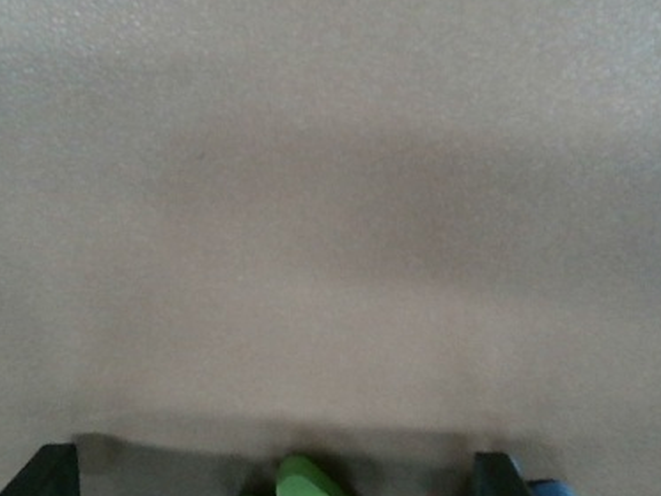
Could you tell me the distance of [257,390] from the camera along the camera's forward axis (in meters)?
0.148

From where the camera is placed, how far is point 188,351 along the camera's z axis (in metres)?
0.146

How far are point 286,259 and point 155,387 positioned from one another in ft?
0.131

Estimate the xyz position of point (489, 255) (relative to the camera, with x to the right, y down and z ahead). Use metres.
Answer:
(0.033, 0.002, 0.142)

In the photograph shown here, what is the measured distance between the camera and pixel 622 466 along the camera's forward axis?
0.500 feet

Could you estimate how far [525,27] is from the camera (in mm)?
132

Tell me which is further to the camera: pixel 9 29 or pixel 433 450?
pixel 433 450

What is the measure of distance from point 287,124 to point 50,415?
3.20 inches

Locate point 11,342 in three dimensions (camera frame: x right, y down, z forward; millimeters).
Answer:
(-68, 20, 145)

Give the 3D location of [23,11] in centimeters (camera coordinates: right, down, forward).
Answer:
(-5.9, -4.6, 13.0)

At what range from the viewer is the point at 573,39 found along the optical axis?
13.2cm

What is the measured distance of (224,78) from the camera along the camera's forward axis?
0.133 meters

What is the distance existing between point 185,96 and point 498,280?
7.4 centimetres

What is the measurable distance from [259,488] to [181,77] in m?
0.090

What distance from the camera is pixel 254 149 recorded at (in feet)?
0.447

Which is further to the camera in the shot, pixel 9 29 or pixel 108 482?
pixel 108 482

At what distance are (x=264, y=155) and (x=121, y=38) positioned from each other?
36 mm

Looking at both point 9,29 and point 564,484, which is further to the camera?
point 564,484

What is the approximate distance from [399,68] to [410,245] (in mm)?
35

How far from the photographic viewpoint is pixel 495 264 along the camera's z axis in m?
0.142

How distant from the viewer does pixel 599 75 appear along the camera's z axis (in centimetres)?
13.4
